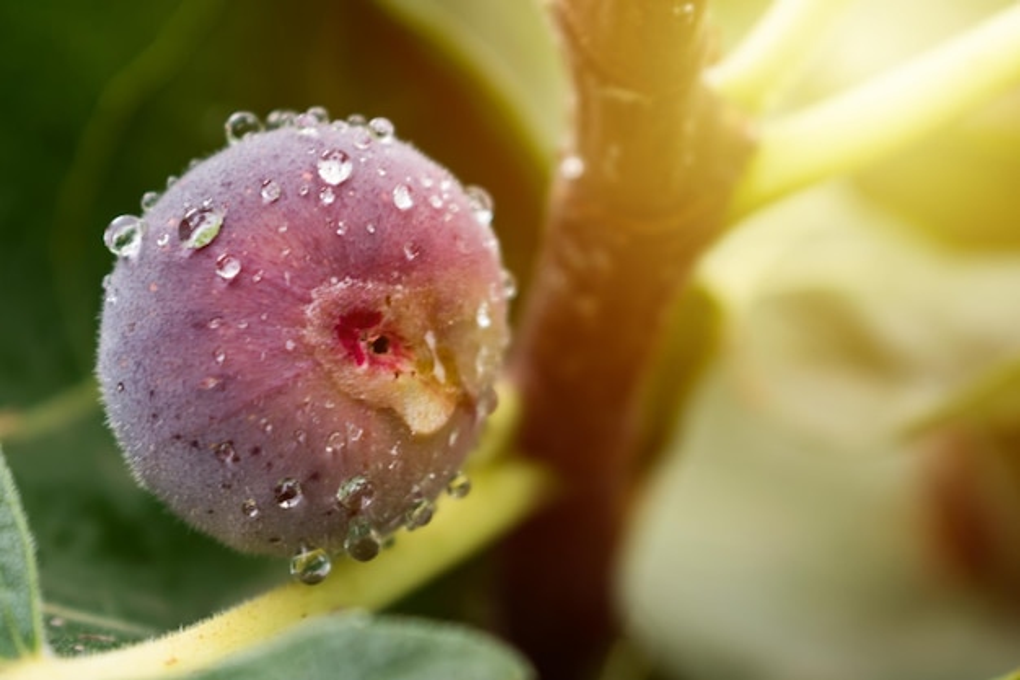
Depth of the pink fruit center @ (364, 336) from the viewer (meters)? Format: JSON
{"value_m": 0.184}
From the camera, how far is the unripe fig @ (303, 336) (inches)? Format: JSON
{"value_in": 7.1}
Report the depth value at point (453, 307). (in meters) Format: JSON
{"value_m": 0.187}
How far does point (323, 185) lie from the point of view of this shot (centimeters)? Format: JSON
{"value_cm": 18.4}
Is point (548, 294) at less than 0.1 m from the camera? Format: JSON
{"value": false}
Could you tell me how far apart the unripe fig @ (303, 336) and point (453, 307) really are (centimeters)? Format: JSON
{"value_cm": 1.5}
